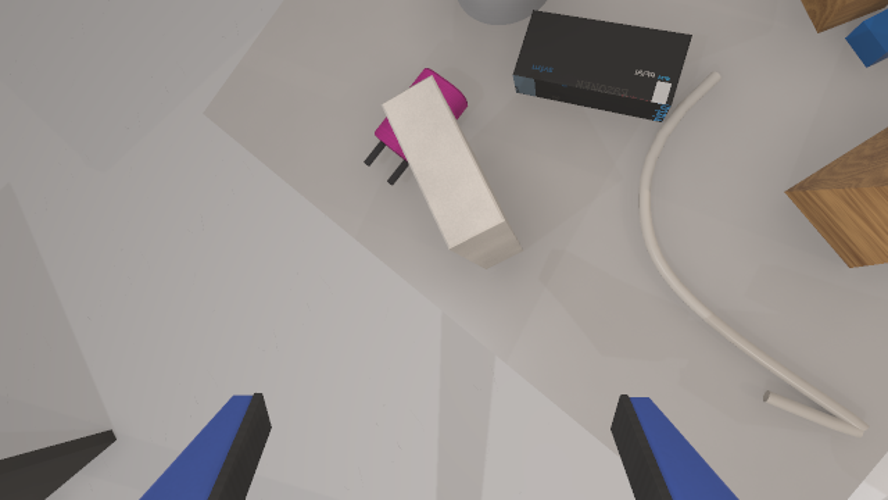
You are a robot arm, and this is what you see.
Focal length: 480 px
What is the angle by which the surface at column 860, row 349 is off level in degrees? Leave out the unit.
0
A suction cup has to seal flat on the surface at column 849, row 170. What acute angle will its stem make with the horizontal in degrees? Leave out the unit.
14
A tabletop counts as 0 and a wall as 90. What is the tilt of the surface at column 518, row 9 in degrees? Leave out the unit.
87
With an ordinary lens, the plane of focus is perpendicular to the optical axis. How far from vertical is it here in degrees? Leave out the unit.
75
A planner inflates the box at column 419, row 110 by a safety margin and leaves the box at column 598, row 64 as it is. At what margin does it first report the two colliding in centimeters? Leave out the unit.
4
